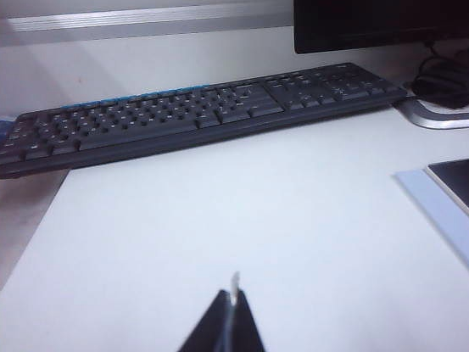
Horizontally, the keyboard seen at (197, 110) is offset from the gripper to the left.
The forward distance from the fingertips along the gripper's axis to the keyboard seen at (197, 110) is 12.7in.
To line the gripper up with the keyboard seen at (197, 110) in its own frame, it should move 2.9in to the left and 3.4in down.
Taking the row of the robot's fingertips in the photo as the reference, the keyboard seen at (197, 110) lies above it.
